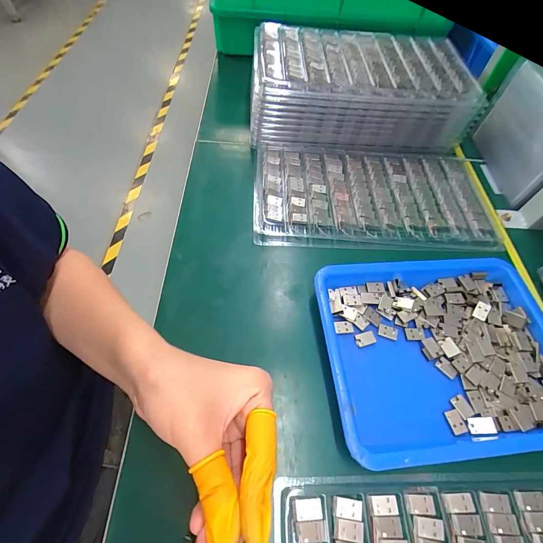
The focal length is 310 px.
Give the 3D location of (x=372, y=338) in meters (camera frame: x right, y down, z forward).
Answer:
(0.095, 0.063, 0.293)

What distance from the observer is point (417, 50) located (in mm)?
434

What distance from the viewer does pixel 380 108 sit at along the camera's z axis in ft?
1.315

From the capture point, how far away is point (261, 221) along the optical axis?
0.352 metres

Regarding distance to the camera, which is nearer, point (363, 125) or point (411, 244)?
point (411, 244)

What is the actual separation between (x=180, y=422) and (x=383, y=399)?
0.578ft

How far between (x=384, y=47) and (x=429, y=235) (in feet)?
0.896

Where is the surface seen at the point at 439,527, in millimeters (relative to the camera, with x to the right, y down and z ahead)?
(118, 180, 218)

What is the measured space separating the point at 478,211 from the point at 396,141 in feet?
0.475

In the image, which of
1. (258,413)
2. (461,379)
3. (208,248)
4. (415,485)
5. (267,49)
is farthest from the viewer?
(267,49)

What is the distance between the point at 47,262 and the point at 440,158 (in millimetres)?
490

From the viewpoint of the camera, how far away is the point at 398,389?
273 millimetres

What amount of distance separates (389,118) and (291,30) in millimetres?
193

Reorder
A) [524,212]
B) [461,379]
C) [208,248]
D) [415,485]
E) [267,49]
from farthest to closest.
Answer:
1. [267,49]
2. [524,212]
3. [208,248]
4. [461,379]
5. [415,485]

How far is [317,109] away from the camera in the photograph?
1.311ft

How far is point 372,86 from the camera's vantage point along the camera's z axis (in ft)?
1.253

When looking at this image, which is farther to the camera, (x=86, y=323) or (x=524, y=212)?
(x=524, y=212)

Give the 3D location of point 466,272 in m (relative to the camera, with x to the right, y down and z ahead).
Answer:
(0.204, 0.001, 0.325)

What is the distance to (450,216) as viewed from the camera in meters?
0.382

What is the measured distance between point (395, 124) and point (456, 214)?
0.147 m

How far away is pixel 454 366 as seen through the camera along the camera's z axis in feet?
0.920

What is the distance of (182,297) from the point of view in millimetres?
308
